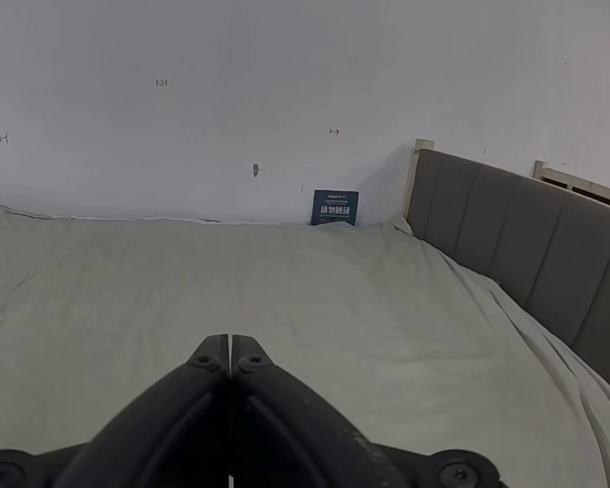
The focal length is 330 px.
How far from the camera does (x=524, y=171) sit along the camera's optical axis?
4.759 ft

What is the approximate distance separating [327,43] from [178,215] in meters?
0.814

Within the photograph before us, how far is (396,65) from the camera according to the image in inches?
43.02

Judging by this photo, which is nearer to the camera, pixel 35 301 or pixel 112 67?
pixel 35 301

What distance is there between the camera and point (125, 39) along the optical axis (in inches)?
32.33

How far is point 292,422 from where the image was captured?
0.069 metres

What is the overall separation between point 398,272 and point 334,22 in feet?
2.790

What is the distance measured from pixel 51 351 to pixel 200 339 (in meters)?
0.249

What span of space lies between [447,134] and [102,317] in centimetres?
134.5

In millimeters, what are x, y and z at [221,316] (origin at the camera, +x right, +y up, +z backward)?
(-152, -138, -598)

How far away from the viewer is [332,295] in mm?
724

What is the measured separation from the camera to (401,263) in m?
0.907

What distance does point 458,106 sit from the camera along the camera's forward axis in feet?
4.008

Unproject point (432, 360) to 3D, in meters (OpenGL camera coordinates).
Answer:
(0.231, -0.208, -0.549)

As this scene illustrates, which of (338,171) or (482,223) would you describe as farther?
(338,171)

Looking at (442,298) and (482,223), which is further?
(482,223)

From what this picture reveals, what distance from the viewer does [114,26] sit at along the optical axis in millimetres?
790

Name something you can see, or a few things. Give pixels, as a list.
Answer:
- grey padded headboard [572, 266]
